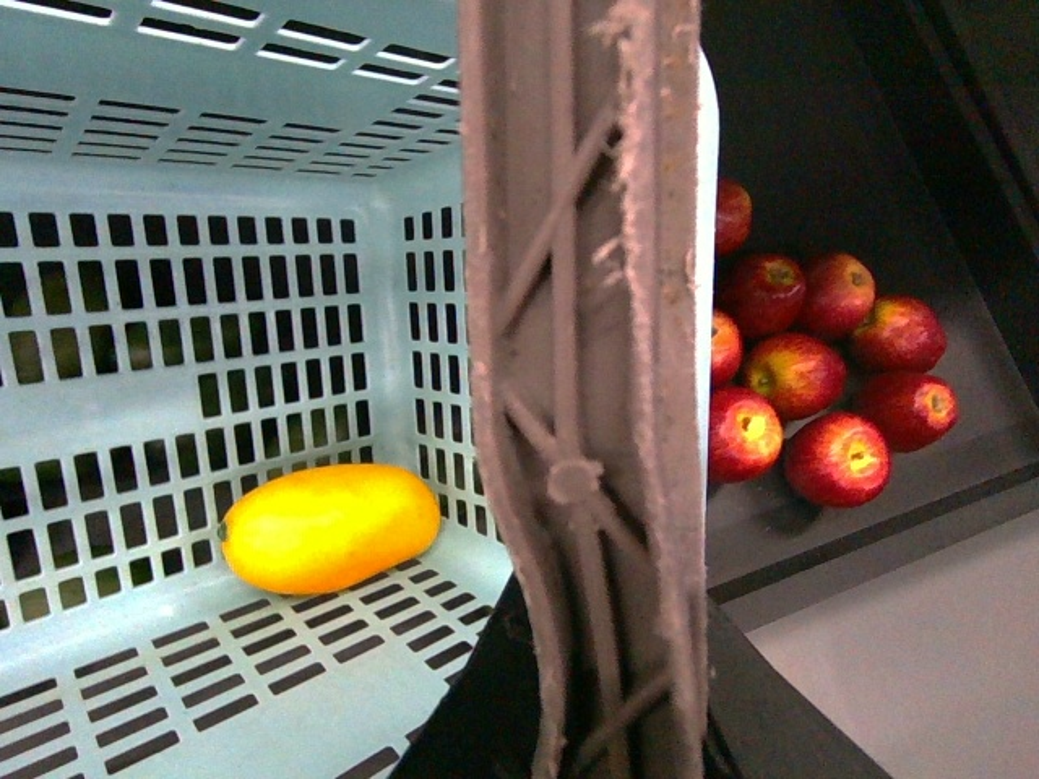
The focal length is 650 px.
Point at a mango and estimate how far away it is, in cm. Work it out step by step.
Position in the image: (328, 525)
Edge pixels: (223, 550), (438, 507)
Span in pixels = sqrt((438 - 223)**2 + (550 - 507)**2) = 219 px
Physical span ~ 10.3 cm
Depth = focal length * physical span / span in pixels = 650 * 10.3 / 219 = 30.6 cm
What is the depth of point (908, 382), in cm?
54.4
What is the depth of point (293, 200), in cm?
31.8
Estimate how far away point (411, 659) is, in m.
0.27
